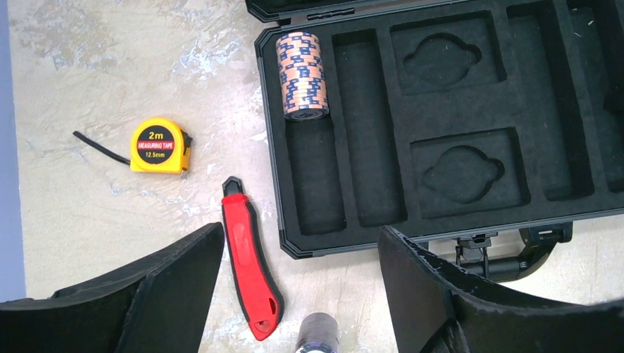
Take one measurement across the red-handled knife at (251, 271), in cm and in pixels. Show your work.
Real size ≈ 15.4 cm
Edges: (224, 183), (271, 332)
Size in the image = √((271 − 224)² + (332 − 183)²) = 156 px
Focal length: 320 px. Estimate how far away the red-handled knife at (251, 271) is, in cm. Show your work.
Depth = focal length × real size ÷ size in the image = 320 × 15.4 ÷ 156 = 31.6 cm
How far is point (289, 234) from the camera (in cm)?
27.5
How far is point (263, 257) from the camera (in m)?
0.32
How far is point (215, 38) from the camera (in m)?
0.35
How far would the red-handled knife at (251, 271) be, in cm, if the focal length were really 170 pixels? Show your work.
Depth = focal length × real size ÷ size in the image = 170 × 15.4 ÷ 156 = 16.8 cm
